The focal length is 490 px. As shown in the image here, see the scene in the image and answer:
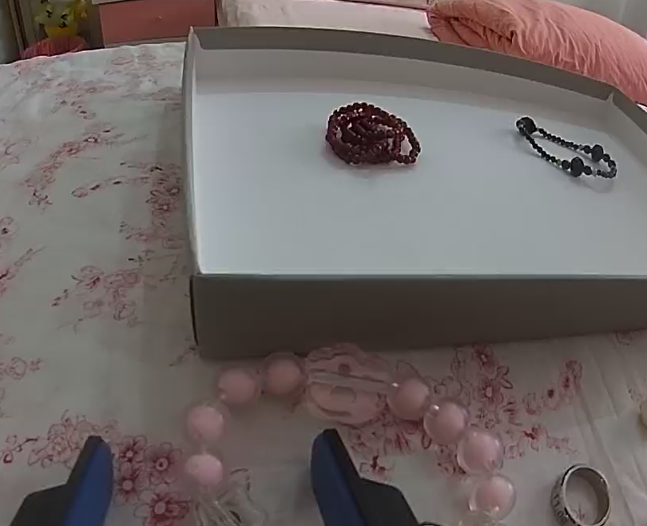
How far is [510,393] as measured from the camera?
149 mm

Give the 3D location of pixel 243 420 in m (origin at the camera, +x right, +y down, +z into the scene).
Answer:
(-0.021, 0.043, 0.128)

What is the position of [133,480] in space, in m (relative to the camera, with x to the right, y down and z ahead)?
(-0.047, 0.055, 0.109)

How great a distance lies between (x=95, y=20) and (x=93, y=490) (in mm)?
1991

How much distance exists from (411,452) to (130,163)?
17.0 centimetres

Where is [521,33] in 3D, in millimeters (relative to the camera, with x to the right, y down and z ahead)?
(501, -557, 1031)

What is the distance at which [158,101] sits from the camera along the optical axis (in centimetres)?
25.8

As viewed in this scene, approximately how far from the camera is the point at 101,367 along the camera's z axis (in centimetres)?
13.2

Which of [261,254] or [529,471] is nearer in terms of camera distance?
[529,471]

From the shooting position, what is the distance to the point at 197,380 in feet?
0.442

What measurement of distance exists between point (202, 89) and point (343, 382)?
0.196 meters

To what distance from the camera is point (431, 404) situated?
13.7cm

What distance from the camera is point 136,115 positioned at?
244 millimetres

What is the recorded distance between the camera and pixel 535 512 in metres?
0.120

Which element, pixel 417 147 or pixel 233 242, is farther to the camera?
pixel 417 147

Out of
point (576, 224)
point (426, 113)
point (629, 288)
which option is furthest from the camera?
point (426, 113)

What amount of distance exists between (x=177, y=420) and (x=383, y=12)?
1.666 m

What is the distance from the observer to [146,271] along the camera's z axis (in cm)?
16.2

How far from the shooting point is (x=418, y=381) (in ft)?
0.457

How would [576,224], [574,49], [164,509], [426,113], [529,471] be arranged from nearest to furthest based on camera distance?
[164,509] → [529,471] → [576,224] → [426,113] → [574,49]

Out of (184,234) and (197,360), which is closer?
(197,360)

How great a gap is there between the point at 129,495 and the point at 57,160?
0.553ft

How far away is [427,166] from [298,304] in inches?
5.33
